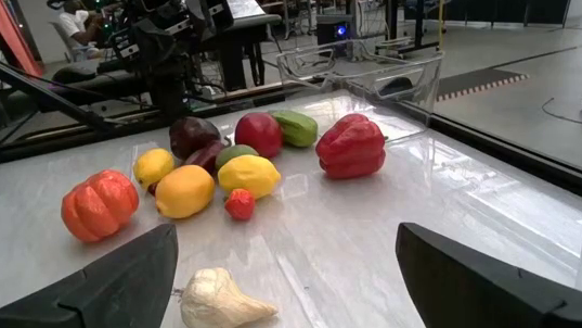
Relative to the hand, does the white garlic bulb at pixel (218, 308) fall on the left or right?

left

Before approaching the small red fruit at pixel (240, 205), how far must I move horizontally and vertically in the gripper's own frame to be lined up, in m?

left 0.025 metres, down 0.099 metres

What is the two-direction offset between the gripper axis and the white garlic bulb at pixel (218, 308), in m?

left 0.035 metres, down 0.114 metres

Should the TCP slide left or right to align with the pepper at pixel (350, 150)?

right

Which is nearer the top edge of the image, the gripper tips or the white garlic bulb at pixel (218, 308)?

the gripper tips

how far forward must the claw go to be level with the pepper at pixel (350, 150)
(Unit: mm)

roughly 291 millimetres

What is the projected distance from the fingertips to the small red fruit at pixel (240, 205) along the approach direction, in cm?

roughly 24.3 centimetres

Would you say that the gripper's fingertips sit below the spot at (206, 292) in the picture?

no

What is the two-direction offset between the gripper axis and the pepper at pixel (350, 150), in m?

right 0.099 metres, down 0.052 metres

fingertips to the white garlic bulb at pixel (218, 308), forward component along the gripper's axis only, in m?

roughly 0.104 metres

